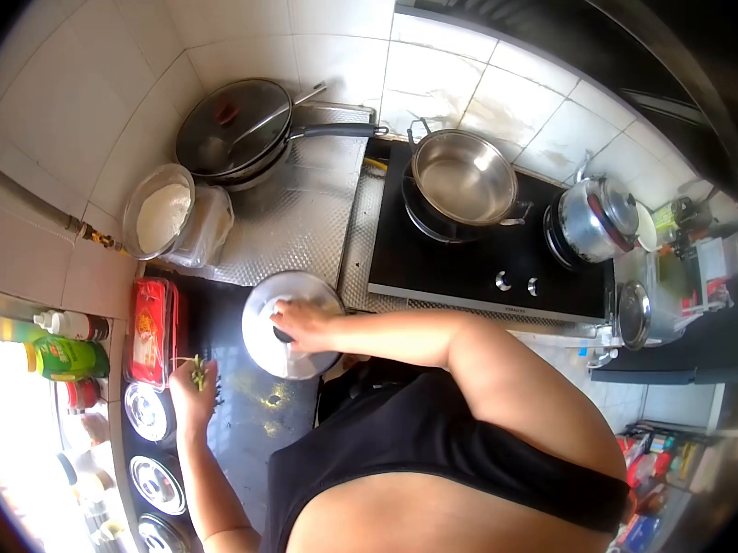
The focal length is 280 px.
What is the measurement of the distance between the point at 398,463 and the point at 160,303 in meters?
0.522

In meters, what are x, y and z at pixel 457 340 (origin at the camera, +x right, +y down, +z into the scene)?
(0.105, 0.077, 0.320)

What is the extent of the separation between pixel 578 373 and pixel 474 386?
1703 millimetres

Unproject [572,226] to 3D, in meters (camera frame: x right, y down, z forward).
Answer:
(0.511, -0.123, 0.570)

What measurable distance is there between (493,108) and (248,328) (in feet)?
2.363

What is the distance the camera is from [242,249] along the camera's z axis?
0.593m

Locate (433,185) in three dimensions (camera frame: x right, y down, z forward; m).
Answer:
(0.145, -0.206, 0.605)

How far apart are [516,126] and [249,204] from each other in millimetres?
707

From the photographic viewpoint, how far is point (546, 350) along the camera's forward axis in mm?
1351

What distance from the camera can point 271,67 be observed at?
0.498 metres

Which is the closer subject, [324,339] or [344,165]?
[324,339]

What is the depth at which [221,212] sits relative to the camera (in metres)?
0.517

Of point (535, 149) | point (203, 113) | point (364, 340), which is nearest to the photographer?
point (364, 340)

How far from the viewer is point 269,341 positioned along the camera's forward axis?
1.714 ft

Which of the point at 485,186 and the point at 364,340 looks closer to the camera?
the point at 364,340

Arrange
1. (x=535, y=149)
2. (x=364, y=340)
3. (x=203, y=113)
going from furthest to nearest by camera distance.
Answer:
(x=535, y=149), (x=203, y=113), (x=364, y=340)

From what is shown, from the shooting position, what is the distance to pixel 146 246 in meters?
0.417

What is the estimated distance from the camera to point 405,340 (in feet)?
1.214

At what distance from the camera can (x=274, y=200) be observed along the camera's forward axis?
61.9cm

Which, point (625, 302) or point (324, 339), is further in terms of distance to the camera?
point (625, 302)

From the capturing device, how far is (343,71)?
1.649 ft

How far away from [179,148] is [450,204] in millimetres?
632

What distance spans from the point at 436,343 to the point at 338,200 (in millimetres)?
413
